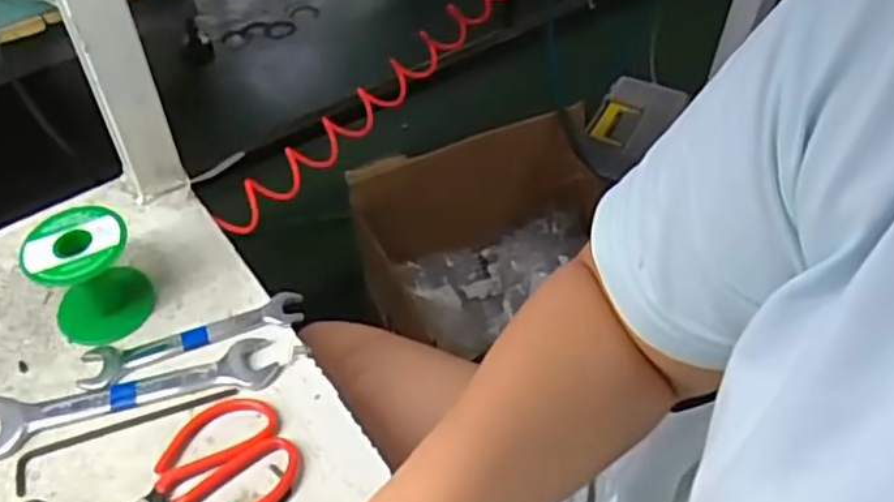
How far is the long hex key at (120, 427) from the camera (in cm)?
47.8
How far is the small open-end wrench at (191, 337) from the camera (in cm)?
53.0
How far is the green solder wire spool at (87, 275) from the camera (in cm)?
52.9
